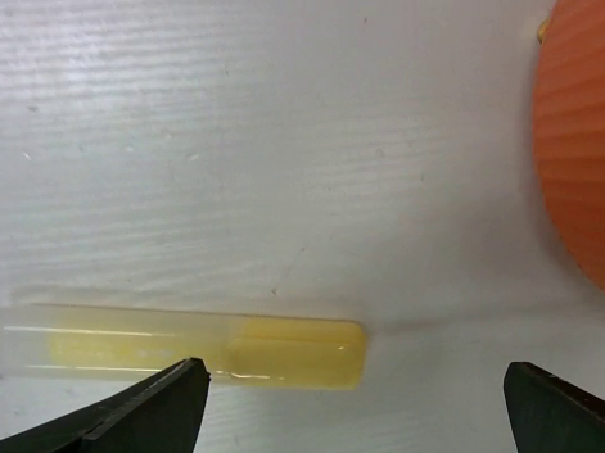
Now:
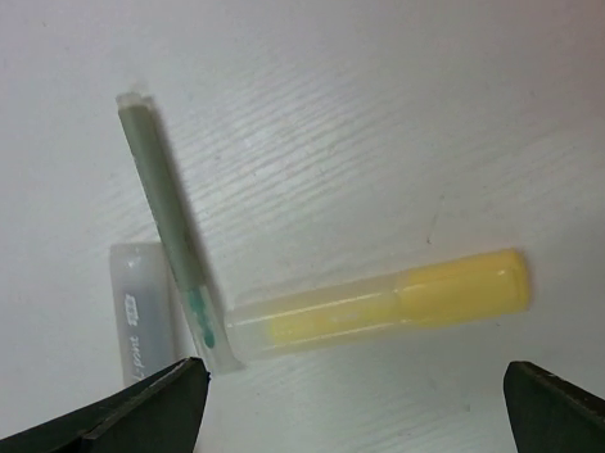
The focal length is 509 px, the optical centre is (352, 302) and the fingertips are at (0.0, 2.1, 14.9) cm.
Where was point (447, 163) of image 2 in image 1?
[318, 216]
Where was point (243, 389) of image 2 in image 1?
out of view
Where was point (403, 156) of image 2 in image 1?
[273, 192]
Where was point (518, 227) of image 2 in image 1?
[368, 303]
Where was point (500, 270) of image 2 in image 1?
[341, 344]
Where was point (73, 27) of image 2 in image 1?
out of view
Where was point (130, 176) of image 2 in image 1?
out of view
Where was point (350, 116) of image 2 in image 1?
[225, 124]
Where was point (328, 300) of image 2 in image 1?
[139, 329]
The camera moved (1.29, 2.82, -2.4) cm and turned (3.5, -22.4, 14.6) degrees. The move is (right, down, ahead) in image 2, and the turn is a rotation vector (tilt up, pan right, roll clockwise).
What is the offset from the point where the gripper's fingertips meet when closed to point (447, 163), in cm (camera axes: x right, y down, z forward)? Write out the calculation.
In image 1: (318, 216)
Lens distortion: small
Corrected for the turn = (318, 216) rotated by (-3.5, 22.4, -14.6) degrees = (502, 230)
Parallax in y = 230 − 163 = 67 px
Pixels from centre = 230 − 302 = -72 px
Depth = (focal length × move down − pixels from centre × move ahead) ÷ parallax = (509 × 2.82 − (-72) × (-2.4)) ÷ 67 = (1435.38 − 172.8) ÷ 67 = 1262.58 ÷ 67 = 18.8 cm
Right of the camera = (x − centre x) × depth ÷ focal length = (447 − 352) × 18.8 ÷ 509 = 3.5 cm
Down from the camera = (y − centre y) × depth ÷ focal length = (163 − 302) × 18.8 ÷ 509 = -5.1 cm
From the fingertips = (right, down, depth) − fingertips = (3.5, -5.1, 18.8) − (0.0, 2.1, 14.9) = (3.5, -7.2, 3.9) cm
Between the fingers? no
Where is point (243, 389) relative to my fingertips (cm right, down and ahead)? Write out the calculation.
In image 1: out of view, so can't triangulate
Estimated depth ≈ 22.0 cm
Right of the camera = (x − centre x) × depth ÷ focal length = (243 − 352) × 22.0 ÷ 509 = -4.7 cm
Down from the camera = (y − centre y) × depth ÷ focal length = (389 − 302) × 22.0 ÷ 509 = 3.8 cm
From the fingertips = (right, down, depth) − fingertips = (-4.7, 3.8, 22.0) − (0.0, 2.1, 14.9) = (-4.7, 1.7, 7.1) cm
Between the fingers? no
